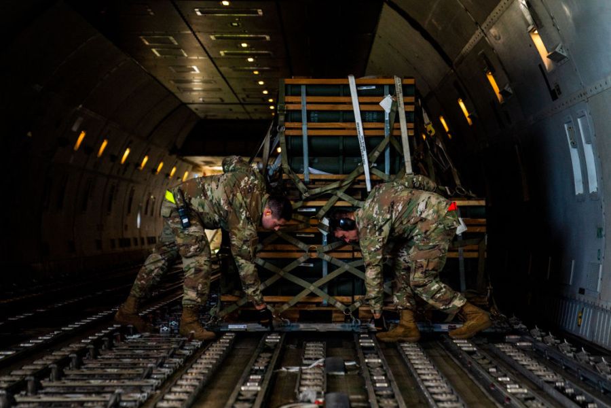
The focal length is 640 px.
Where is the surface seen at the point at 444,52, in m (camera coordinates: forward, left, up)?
(10.35, -2.25, 2.46)

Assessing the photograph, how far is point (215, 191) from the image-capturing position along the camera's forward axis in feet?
22.2

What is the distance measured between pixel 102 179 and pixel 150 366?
42.5ft

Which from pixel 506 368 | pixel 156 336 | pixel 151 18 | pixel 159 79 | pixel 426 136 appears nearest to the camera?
pixel 506 368

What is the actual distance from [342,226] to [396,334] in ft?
4.11

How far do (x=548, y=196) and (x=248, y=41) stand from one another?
7.21 meters

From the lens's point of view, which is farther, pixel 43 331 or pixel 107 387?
pixel 43 331

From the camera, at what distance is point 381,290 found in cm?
646

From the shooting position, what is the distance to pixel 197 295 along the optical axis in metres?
6.79

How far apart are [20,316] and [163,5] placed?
5552 millimetres

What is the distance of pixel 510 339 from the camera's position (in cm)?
661

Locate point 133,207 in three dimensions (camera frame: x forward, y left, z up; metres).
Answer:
(20.39, 5.50, -0.10)

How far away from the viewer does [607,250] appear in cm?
665

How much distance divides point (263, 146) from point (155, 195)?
14.4 meters

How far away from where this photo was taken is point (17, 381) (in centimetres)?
494

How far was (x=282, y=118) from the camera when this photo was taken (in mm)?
7797

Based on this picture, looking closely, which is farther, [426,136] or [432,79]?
[432,79]

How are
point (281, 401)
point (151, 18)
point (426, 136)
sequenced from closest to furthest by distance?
point (281, 401) → point (426, 136) → point (151, 18)

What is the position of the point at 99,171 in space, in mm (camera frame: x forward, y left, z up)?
(16766, 5415, 848)

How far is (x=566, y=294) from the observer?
7.54 meters

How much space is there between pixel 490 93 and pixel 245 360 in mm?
6005

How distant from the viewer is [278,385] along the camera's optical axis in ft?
16.3

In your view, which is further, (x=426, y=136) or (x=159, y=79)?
(x=159, y=79)
